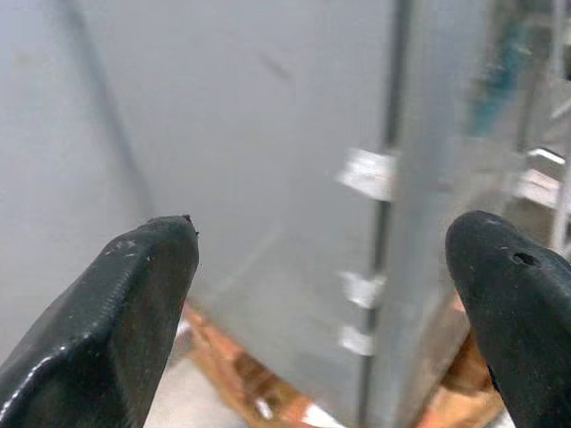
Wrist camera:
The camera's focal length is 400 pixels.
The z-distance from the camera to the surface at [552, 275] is 67 millimetres.
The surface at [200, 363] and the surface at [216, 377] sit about 69 millimetres from each other.
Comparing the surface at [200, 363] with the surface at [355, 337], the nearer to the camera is the surface at [355, 337].
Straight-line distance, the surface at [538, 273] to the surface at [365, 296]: 318 millimetres.
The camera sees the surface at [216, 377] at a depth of 904 millimetres.
